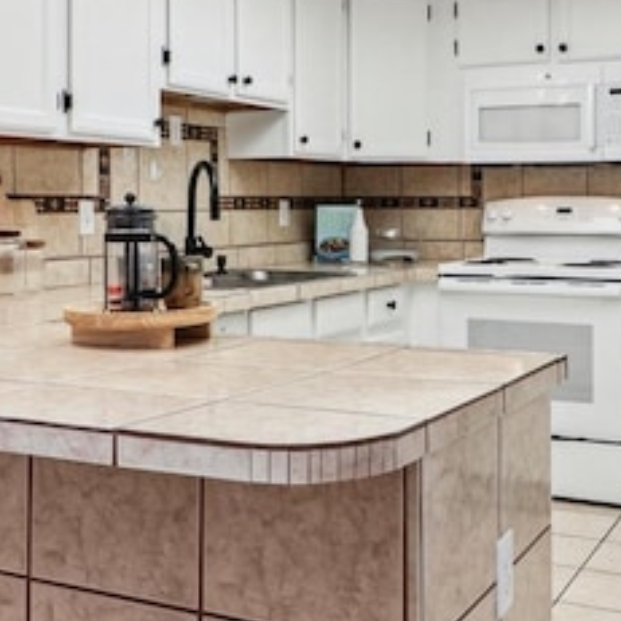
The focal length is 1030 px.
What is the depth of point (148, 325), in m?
1.85
